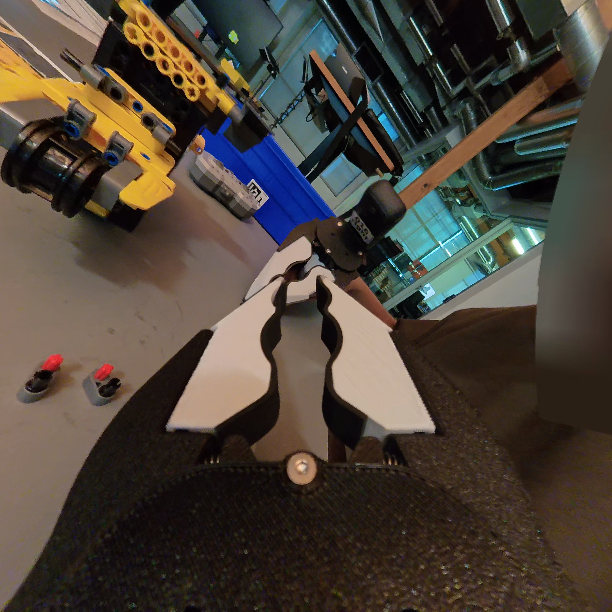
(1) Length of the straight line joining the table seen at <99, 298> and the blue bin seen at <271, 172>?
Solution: 357 millimeters
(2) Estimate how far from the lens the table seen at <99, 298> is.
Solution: 151 millimeters
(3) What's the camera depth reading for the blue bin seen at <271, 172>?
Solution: 427 millimeters
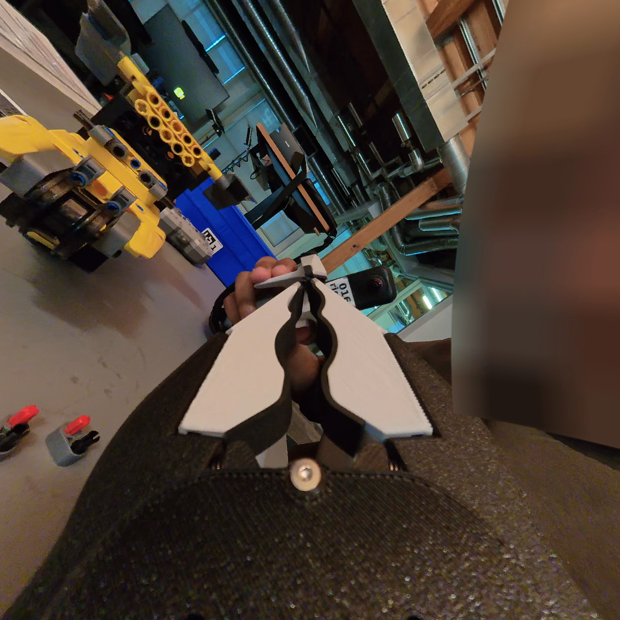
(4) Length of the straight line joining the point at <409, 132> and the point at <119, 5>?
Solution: 2435 millimeters
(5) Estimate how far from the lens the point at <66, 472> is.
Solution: 105 millimeters
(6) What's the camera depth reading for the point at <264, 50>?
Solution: 4510 millimeters
